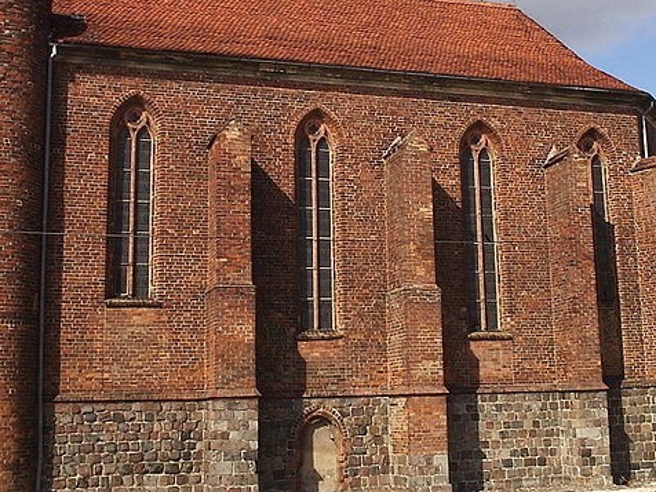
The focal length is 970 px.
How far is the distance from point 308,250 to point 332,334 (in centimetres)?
181

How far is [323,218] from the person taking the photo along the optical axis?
67.0 ft

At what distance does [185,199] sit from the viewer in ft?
63.8

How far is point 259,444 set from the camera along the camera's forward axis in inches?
741

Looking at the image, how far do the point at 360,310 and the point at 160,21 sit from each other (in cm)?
747

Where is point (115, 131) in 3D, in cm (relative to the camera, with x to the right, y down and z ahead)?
(-422, -228, 1947)

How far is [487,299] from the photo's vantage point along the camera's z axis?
21.0 metres

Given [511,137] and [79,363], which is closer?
[79,363]

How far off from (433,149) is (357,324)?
4.27 meters

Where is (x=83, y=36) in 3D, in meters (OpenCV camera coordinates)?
(-4.87, -4.18, 19.51)

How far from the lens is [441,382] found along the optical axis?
63.5 feet

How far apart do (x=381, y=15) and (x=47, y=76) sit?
844 cm

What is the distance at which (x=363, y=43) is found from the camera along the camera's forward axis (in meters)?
22.0

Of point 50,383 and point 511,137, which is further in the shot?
point 511,137

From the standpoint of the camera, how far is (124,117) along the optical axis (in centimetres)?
1961

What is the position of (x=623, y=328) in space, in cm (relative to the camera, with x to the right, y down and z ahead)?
(663, 186, 2159)

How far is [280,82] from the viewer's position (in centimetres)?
2052

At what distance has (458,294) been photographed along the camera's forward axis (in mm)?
20675

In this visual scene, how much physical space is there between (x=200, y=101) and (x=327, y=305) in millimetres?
4929

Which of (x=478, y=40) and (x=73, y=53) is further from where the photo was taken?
(x=478, y=40)

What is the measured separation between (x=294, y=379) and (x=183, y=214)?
3.94 meters
